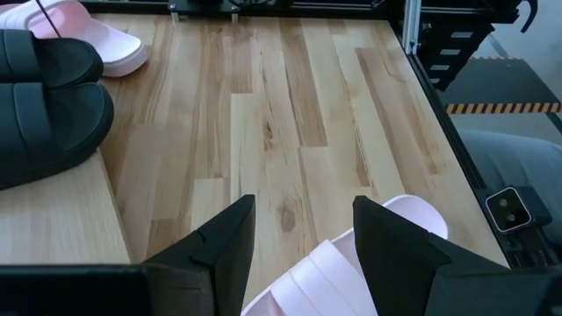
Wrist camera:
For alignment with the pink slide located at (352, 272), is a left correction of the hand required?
No.
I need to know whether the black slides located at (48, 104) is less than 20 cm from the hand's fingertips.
No.
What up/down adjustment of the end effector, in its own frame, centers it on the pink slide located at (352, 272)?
11.9 cm down.
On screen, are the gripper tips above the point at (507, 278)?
Yes.
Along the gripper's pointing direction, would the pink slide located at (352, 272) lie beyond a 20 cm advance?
No.
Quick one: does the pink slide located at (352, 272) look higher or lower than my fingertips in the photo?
Lower.
